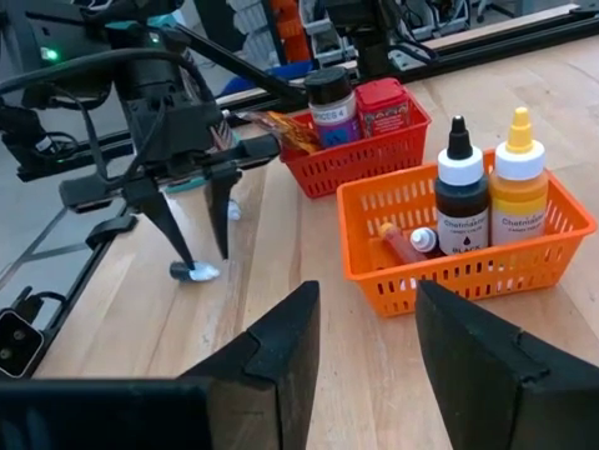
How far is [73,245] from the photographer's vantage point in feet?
7.51

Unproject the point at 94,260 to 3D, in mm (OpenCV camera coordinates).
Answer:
(-231, 40, 472)

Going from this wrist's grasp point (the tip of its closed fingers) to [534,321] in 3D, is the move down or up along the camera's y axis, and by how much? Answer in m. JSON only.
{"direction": "down", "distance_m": 0.044}

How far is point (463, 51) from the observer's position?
619 mm

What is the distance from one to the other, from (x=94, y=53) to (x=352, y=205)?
0.751 ft

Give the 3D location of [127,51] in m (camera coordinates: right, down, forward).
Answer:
(-0.131, -0.132, 0.318)

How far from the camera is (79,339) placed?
370mm

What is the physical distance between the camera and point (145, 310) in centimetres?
37.5

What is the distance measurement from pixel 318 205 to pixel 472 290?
0.662ft

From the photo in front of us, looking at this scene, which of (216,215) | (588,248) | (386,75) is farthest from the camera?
(386,75)

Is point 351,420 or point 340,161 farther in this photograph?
point 340,161

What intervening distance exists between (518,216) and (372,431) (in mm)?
158

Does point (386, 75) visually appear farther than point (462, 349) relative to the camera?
Yes

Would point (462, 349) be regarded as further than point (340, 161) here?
No

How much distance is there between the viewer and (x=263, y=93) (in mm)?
703

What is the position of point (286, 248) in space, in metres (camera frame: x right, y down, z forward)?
(-0.012, 0.022, 0.386)

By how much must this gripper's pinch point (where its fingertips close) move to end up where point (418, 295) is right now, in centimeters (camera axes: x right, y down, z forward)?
(1.3, -0.1, -0.4)

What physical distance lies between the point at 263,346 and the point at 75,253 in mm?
2455

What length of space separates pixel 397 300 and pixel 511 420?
0.21 m

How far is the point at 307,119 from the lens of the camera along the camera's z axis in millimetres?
487

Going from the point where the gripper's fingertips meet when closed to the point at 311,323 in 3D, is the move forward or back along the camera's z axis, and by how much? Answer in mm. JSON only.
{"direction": "back", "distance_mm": 25}

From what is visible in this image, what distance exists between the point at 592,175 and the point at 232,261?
1.113 feet

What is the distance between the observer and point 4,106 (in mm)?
682

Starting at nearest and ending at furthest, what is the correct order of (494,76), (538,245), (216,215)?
(538,245)
(216,215)
(494,76)

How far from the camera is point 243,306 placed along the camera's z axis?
0.34 m

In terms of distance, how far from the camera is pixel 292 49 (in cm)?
290.6

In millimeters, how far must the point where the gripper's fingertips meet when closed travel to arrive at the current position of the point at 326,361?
183
